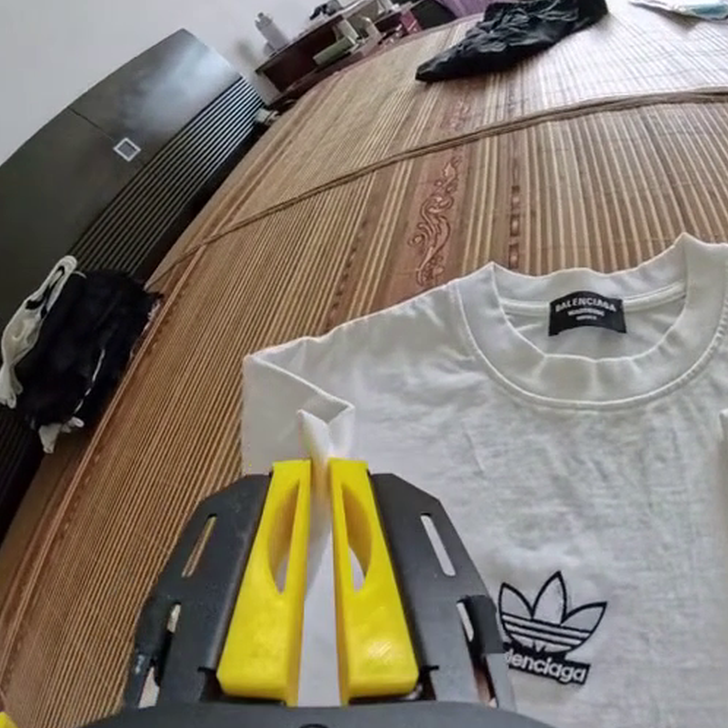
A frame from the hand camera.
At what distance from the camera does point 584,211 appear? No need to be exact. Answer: Around 41 cm.
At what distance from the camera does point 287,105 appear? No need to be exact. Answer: Around 175 cm.
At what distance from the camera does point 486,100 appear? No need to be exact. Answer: Around 68 cm.
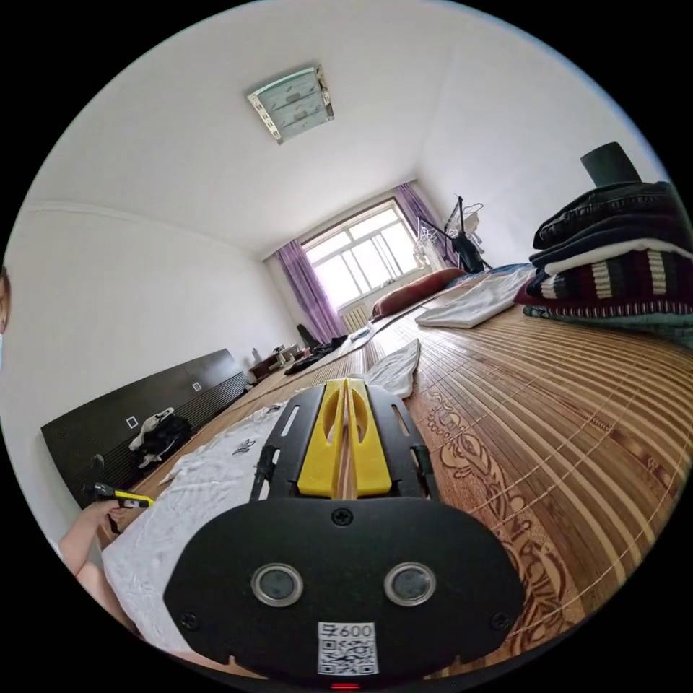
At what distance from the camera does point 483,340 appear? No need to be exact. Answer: Around 36 cm.
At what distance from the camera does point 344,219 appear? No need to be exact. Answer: Around 457 cm.
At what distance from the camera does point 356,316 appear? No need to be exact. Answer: Around 513 cm.
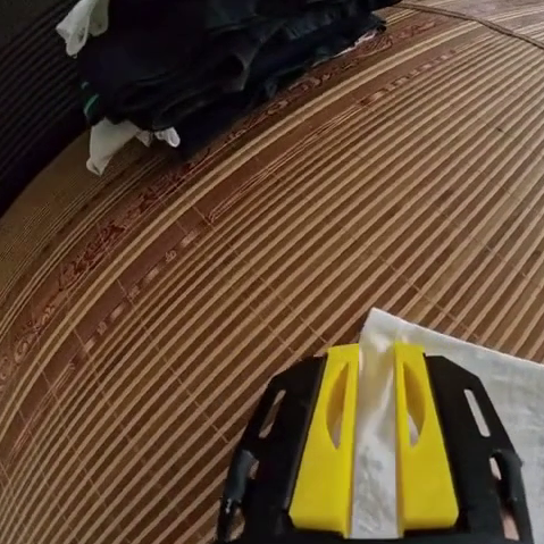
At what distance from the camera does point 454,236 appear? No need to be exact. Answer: Around 24 cm.
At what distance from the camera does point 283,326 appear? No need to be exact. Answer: Around 25 cm.
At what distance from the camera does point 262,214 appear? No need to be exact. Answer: Around 31 cm.
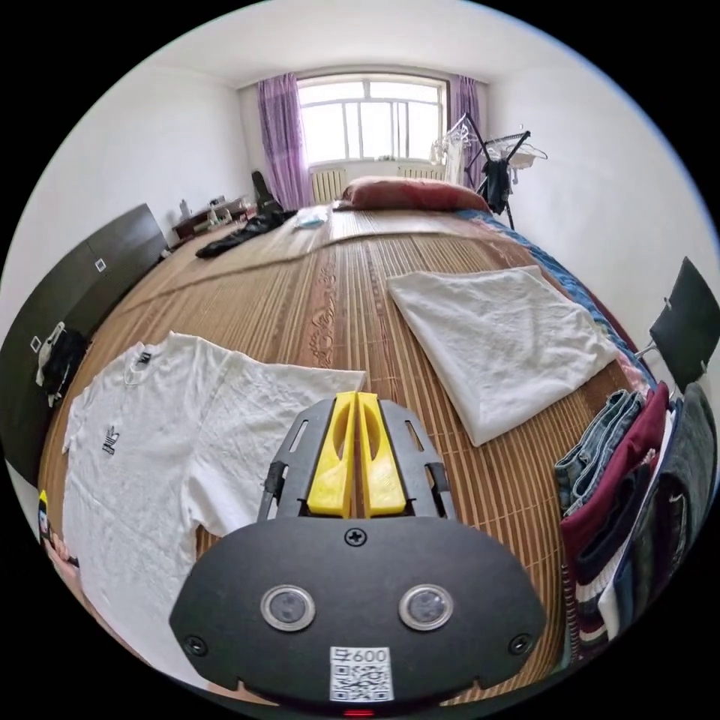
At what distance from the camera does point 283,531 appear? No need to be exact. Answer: Around 4 cm.
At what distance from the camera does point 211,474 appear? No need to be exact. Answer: Around 23 cm.
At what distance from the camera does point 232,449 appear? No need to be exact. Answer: Around 25 cm.
